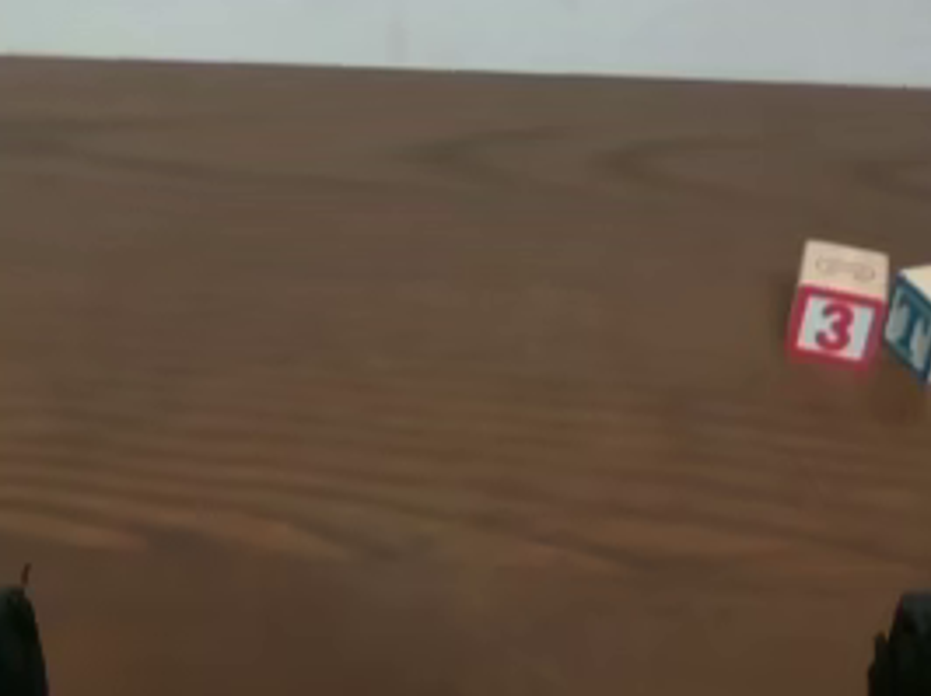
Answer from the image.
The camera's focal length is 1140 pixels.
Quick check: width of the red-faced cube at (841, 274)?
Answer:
0.03 metres.
